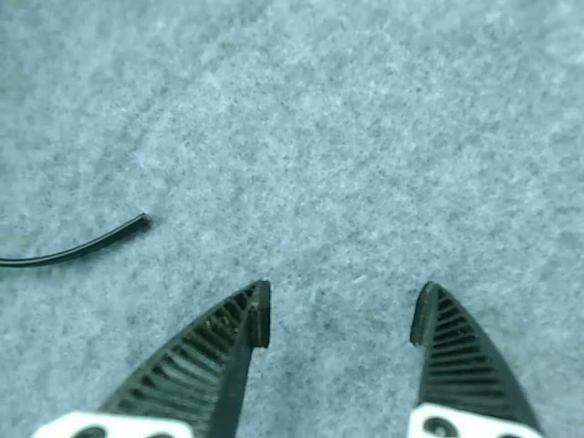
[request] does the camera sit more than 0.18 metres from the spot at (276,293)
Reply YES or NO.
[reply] NO
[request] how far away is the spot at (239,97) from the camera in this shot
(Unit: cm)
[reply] 14.1 centimetres
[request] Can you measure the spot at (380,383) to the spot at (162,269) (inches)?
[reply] 3.2 inches
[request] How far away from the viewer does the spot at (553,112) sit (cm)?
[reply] 12.0 centimetres
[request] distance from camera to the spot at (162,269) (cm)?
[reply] 14.2 centimetres
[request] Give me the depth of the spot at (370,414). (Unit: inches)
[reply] 5.0 inches
